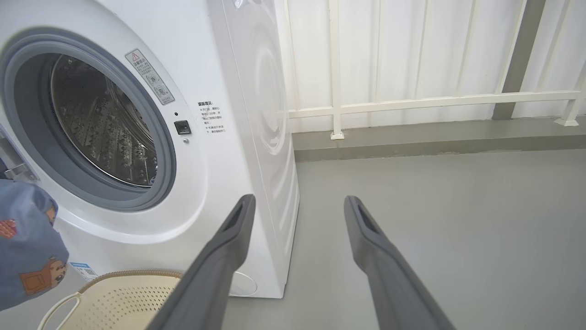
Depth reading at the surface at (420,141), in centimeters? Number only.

103.6

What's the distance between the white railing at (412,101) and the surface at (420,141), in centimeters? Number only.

19.3

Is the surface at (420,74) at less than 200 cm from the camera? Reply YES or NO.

YES

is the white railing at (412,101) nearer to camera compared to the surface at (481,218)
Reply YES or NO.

NO

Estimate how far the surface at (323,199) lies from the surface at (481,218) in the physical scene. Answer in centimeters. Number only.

49.8

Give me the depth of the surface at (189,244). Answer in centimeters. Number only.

46.6

